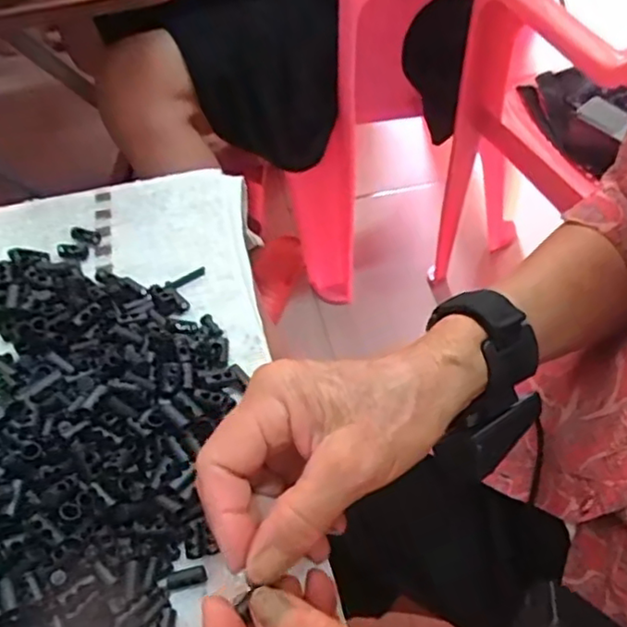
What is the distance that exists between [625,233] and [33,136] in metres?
1.186

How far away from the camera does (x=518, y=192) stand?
108.4 centimetres

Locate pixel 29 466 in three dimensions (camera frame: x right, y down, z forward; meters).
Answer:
(-0.138, 0.077, 0.327)

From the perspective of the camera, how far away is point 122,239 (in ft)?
1.546

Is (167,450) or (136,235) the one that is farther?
(136,235)

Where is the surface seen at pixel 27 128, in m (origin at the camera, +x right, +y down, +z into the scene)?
(-0.495, -0.315, 1.271)

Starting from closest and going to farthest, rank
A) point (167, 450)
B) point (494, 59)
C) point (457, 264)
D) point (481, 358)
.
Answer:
point (481, 358) → point (167, 450) → point (494, 59) → point (457, 264)

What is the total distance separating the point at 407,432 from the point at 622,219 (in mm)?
188

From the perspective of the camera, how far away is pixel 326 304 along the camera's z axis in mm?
1108

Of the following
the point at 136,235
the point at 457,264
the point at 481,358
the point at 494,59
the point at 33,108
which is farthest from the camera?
the point at 33,108

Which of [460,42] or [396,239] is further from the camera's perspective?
[396,239]

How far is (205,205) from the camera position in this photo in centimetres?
48.8

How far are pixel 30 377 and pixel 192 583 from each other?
15.2cm

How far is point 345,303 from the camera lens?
1075mm

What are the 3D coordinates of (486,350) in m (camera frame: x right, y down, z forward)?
(0.085, 0.018, 0.305)

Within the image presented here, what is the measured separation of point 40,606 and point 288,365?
16.7 centimetres

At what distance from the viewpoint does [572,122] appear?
79.6 cm

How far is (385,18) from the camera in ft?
2.372

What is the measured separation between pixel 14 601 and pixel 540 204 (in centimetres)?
103.0

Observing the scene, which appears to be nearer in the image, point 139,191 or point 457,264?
point 139,191

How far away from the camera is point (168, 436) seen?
0.359 meters

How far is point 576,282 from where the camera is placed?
0.337m

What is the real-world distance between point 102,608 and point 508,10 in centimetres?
67.3
